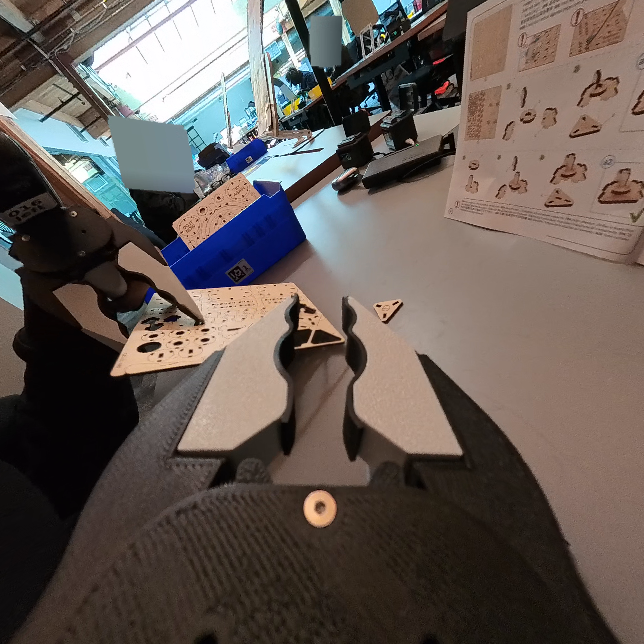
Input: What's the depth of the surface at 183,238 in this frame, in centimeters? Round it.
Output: Roughly 57 centimeters.
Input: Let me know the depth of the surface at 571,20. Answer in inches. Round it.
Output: Roughly 7 inches.
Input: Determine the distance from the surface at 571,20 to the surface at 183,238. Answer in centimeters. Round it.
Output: Roughly 60 centimeters.
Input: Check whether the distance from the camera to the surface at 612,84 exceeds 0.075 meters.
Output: Yes.
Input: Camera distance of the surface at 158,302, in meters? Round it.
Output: Roughly 0.31 meters.
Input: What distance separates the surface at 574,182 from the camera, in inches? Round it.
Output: Roughly 8 inches.
